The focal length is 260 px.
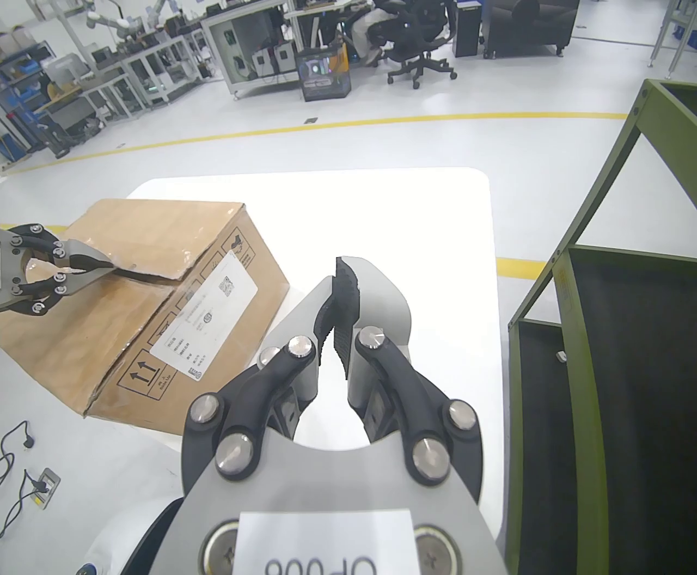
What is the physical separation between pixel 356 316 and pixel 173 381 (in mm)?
247

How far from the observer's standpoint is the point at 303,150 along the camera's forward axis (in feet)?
6.563

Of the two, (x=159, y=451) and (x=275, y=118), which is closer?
(x=159, y=451)

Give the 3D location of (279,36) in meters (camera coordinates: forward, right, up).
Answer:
(2.886, -0.658, 2.919)

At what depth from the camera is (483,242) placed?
1.286 feet

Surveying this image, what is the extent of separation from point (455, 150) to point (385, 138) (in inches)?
20.65

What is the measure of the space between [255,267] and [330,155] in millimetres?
1774

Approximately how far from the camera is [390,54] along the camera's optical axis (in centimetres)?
251.6

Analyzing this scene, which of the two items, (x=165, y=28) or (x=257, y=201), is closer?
(x=257, y=201)

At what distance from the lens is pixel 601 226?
106.6 centimetres

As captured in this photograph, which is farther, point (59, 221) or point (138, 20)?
point (138, 20)

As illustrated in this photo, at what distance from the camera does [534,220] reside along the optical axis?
116.7 cm

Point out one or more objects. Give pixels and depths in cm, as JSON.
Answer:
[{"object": "white label", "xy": [203, 313], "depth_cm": 28.0}, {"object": "brown cardboard box", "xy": [124, 331], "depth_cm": 22.2}, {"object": "dark green metal rack", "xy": [592, 338], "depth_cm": 43.3}]

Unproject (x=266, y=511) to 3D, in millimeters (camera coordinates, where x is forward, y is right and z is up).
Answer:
(50, -14, -45)

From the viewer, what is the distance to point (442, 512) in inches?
1.97

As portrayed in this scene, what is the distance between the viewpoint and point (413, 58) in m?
2.498

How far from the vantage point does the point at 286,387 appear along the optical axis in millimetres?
78

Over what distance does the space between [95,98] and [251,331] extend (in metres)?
5.686
